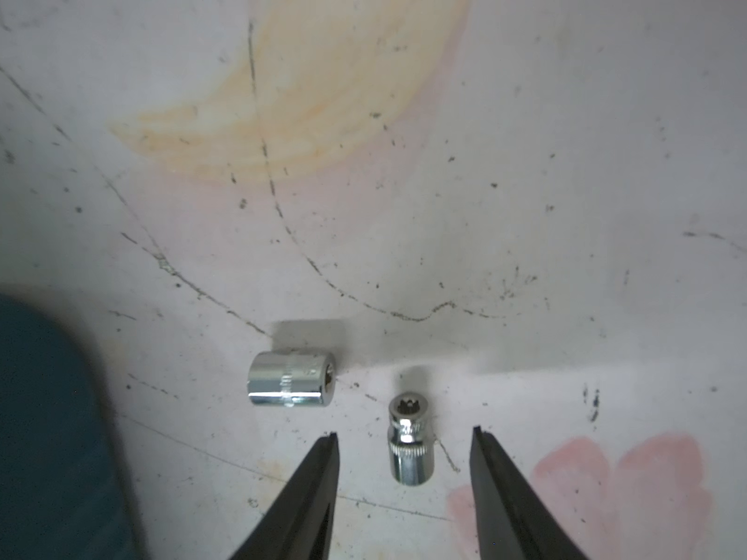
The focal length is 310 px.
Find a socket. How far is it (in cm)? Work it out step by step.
Position in the image: (408, 446)
Opposite edges: (388, 441), (435, 436)
Apparent size = sqrt((435 - 388)^2 + (441 - 436)^2) = 47 px
True size: about 1.7 cm
Depth = focal length * true size / apparent size = 310 * 1.7 / 47 = 11.2 cm
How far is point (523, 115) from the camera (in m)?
0.10
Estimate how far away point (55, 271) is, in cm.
11.9
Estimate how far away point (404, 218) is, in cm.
10.7
